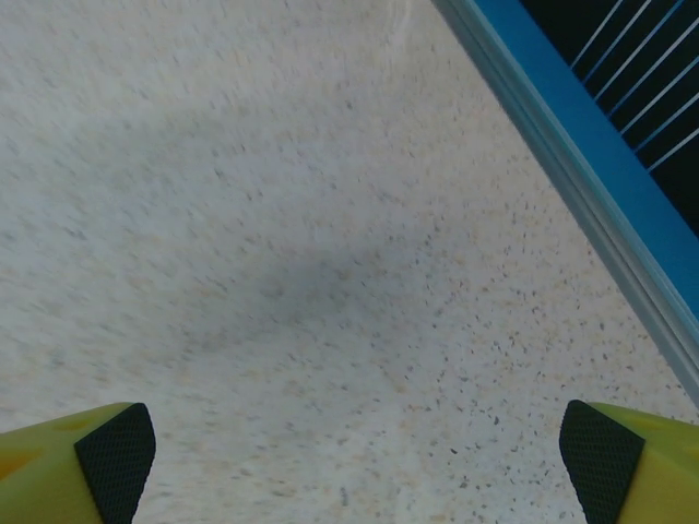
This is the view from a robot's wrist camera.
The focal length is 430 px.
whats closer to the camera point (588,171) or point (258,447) point (258,447)
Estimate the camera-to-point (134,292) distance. approximately 22.5 centimetres
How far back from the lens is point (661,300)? approximately 26.8 centimetres
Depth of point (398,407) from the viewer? approximately 21.9 centimetres
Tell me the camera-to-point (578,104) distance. approximately 34.4 centimetres
